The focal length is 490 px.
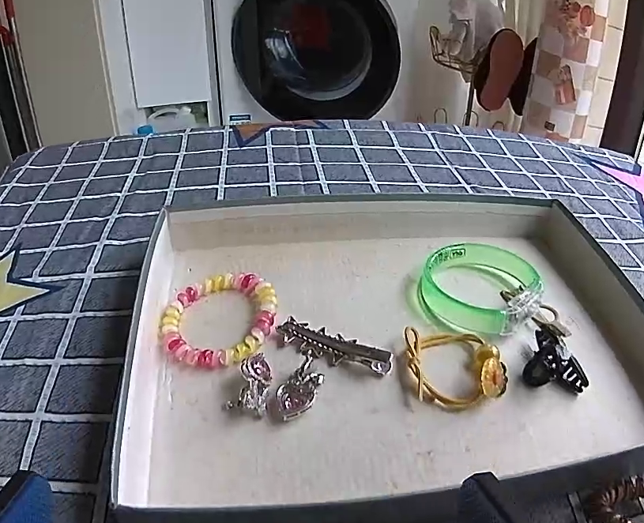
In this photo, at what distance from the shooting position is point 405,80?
1.452 metres

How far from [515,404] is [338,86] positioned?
1234 millimetres

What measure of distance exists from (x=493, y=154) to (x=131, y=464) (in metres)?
0.465

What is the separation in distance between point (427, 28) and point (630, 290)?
1.335 metres

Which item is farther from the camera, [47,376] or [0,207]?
[0,207]

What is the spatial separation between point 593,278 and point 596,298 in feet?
0.046

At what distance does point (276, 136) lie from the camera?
19.44 inches

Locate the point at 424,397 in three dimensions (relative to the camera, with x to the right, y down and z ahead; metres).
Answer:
(0.051, 0.065, 0.229)

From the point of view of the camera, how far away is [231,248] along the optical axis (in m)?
0.324

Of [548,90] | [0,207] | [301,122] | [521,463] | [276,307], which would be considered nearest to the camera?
[521,463]

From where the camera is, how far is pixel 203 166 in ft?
1.437

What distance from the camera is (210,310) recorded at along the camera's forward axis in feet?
0.900

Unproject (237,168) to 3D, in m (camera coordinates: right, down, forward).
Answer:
(-0.075, -0.085, 0.435)

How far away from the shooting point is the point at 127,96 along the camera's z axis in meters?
1.301

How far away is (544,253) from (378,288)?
0.145 meters

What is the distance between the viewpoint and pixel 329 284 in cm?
29.6

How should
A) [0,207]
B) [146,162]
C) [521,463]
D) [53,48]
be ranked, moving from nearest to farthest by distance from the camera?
[521,463]
[0,207]
[146,162]
[53,48]

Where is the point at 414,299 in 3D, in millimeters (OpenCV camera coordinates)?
(56, 22, 290)

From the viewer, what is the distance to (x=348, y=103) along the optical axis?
133.0 cm

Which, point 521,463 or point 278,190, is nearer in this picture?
point 521,463

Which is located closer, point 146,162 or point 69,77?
point 146,162

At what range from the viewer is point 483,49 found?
125.2 cm

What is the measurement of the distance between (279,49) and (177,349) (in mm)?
1263
